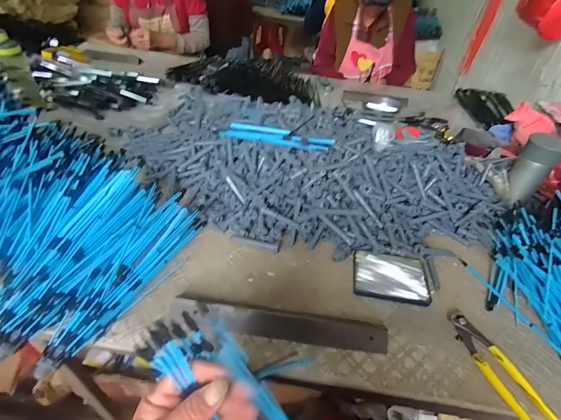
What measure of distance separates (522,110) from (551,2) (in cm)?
31.0

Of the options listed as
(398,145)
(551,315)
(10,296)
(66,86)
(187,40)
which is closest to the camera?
(10,296)

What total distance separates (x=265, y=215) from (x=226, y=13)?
1.84 meters

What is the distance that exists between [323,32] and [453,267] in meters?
1.35

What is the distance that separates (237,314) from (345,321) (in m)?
0.16

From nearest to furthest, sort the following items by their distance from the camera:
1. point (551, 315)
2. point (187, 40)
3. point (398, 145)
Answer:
point (551, 315)
point (398, 145)
point (187, 40)

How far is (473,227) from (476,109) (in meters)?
0.73

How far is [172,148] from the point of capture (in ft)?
2.65

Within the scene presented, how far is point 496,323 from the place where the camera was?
0.48 m

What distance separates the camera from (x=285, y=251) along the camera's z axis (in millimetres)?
572

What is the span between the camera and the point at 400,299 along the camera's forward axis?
0.51m

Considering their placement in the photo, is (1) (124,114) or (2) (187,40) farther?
(2) (187,40)

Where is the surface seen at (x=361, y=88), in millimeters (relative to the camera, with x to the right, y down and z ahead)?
(359, -533, 1370)

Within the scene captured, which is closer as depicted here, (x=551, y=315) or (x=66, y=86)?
(x=551, y=315)

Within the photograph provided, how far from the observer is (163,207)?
1.786 ft

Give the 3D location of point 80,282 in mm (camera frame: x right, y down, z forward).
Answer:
(-282, 104, 455)

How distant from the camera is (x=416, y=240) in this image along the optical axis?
1.922 feet

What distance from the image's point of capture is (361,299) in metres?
0.50

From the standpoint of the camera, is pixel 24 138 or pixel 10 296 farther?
pixel 24 138

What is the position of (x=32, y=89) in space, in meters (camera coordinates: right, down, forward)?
(-0.698, -0.341, 0.930)

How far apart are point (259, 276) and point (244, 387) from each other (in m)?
0.28

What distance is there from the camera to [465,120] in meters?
1.07

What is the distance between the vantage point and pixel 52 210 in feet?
1.85
